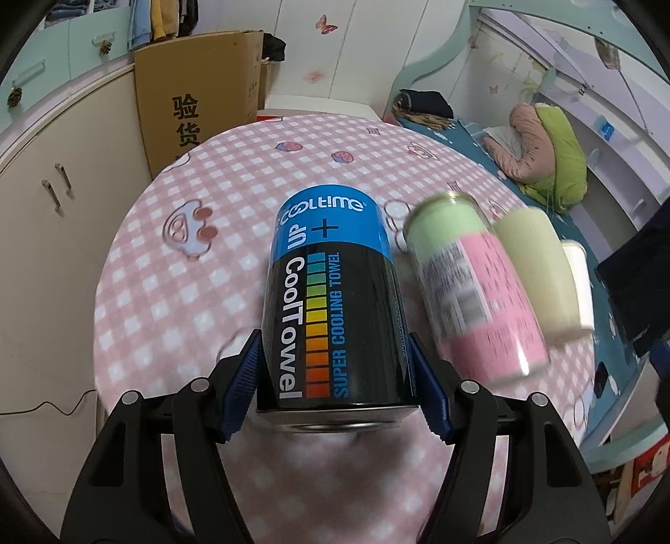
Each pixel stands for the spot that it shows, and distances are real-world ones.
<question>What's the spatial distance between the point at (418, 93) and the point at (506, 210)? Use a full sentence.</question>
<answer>The point at (506, 210) lies at a distance from the point at (418, 93) of about 128.0 centimeters.</answer>
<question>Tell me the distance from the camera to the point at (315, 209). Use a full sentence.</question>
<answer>The point at (315, 209) lies at roughly 11.7 centimeters from the camera.</answer>
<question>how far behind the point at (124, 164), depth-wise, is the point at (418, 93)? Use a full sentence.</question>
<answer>From the viewpoint, the point at (418, 93) is farther than the point at (124, 164) by approximately 52.1 centimeters.</answer>
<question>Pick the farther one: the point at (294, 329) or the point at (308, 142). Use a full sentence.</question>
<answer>Of the point at (294, 329) and the point at (308, 142), the more distant from the viewpoint is the point at (308, 142).</answer>
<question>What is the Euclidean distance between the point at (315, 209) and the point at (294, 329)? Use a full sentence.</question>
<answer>Between the point at (315, 209) and the point at (294, 329), the distance is 5.8 centimeters.</answer>
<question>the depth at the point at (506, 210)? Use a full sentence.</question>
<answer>From where the picture was taken, the point at (506, 210) is about 30.6 centimeters away.</answer>
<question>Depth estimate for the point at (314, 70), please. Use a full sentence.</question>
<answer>From the viewpoint of this photo, the point at (314, 70) is 116.4 centimeters away.</answer>
